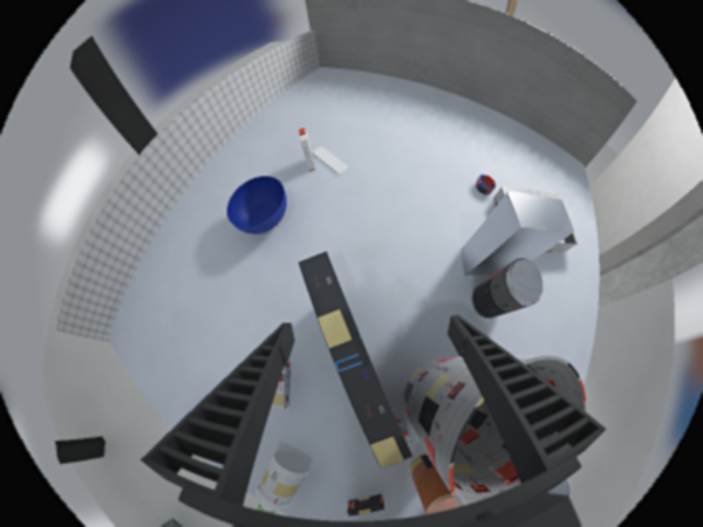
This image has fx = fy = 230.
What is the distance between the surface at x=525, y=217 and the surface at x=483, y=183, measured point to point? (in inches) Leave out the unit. 11
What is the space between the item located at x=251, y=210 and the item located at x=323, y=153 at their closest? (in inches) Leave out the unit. 5
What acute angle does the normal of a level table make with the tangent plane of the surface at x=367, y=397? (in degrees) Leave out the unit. 90
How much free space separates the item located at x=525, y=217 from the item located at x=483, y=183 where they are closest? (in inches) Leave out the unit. 5
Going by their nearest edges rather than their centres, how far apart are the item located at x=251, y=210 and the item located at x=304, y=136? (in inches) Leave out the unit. 3
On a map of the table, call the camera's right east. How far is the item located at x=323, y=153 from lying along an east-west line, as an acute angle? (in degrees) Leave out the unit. 50
